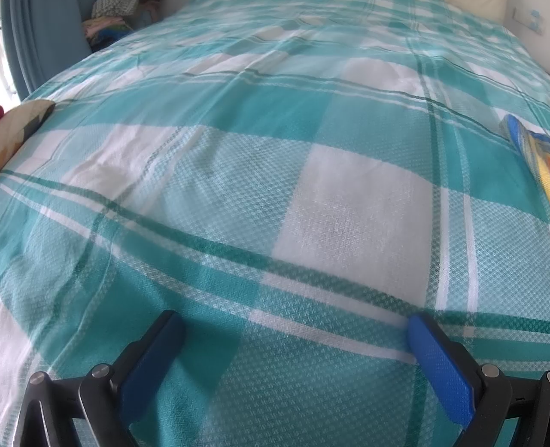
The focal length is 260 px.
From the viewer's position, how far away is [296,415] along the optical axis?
0.225 feet

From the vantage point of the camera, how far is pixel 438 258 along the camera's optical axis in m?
0.099

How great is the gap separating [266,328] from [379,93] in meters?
0.190

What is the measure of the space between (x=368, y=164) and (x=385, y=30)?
1.749ft

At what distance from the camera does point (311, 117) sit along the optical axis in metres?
0.163

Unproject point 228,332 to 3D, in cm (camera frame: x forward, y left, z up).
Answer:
(8.8, 1.7, -3.9)

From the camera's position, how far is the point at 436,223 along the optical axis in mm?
110

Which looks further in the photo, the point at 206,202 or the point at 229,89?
the point at 229,89

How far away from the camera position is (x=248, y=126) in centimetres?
16.2

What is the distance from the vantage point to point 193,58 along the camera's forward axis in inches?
11.21

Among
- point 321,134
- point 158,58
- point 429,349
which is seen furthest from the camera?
point 158,58

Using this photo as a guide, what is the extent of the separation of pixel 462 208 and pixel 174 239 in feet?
0.474

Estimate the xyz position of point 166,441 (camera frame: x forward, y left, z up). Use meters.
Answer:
(0.064, 0.041, -0.076)

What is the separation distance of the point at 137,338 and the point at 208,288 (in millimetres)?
37

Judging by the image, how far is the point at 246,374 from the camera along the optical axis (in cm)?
7.8

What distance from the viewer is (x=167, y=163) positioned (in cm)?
14.7

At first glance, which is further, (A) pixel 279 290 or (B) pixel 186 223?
(B) pixel 186 223

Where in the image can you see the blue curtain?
[41,19]

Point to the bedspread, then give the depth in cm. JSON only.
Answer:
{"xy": [255, 194], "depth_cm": 12.7}
